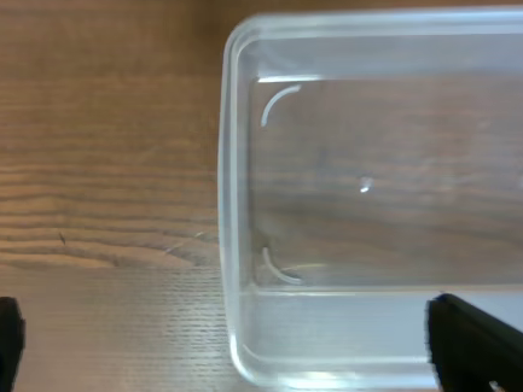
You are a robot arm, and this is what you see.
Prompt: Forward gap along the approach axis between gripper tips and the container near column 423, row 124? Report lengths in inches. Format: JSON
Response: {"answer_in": 8.0}

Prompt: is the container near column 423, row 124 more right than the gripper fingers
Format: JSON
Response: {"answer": true}

